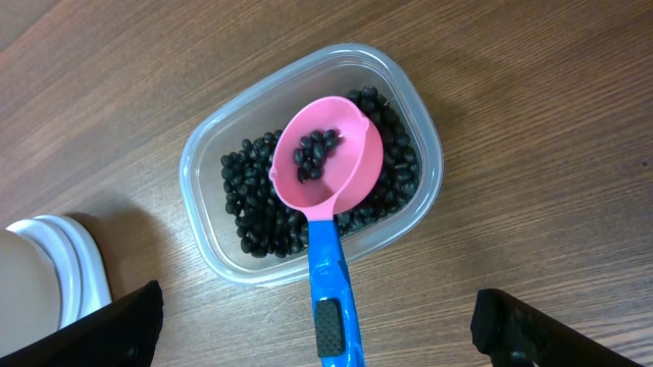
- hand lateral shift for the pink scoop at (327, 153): right 0.2 cm
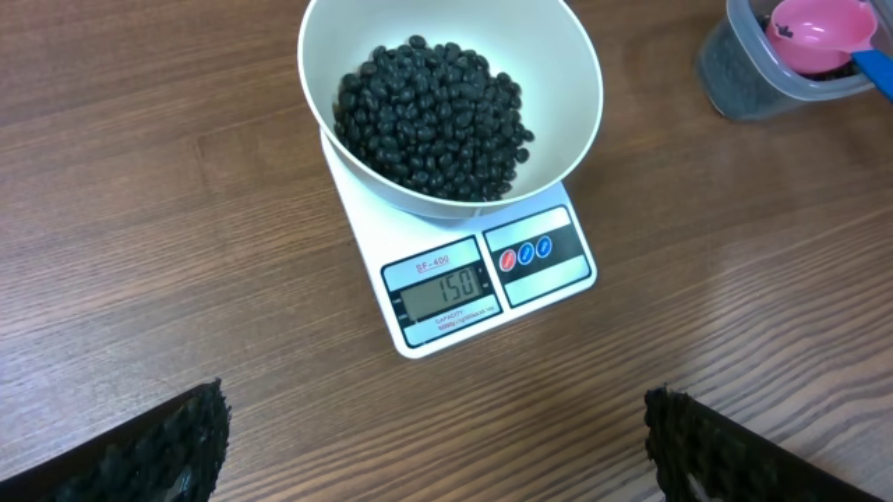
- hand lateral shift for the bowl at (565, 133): right 7.2 cm
